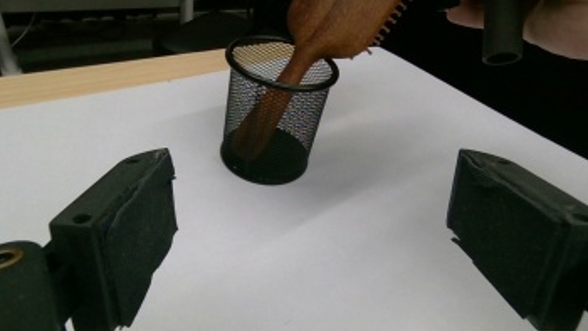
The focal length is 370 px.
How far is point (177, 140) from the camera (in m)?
0.34
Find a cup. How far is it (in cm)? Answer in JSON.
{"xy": [266, 148], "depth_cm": 29.8}
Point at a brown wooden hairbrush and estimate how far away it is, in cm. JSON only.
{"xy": [346, 2], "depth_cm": 28.1}
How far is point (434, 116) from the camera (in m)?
0.48
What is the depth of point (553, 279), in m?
0.07
